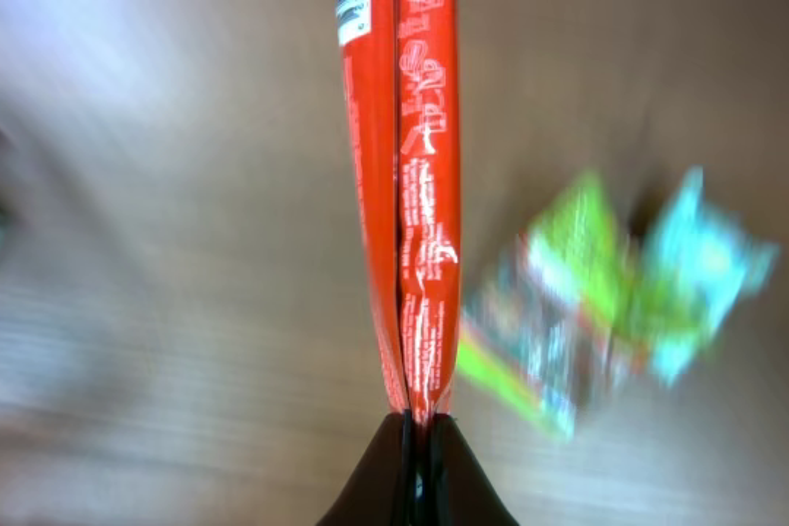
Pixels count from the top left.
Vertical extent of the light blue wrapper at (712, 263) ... 4.4 cm
